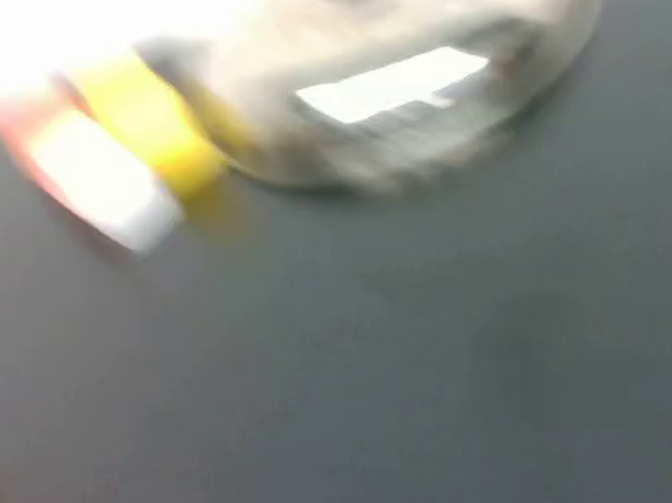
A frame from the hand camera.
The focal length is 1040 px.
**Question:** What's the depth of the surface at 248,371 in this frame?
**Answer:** 15.1 inches

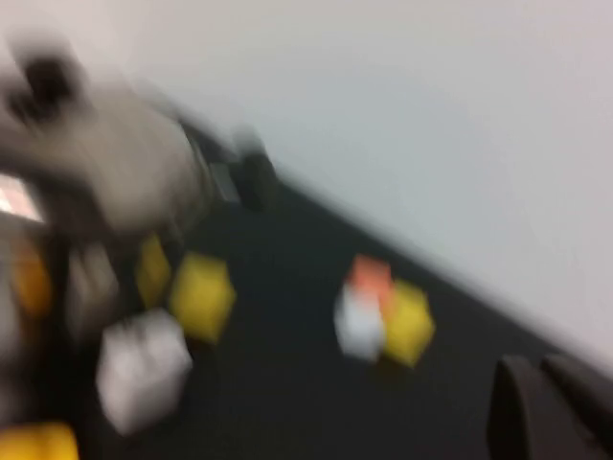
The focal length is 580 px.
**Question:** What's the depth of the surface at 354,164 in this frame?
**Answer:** 25.9 inches

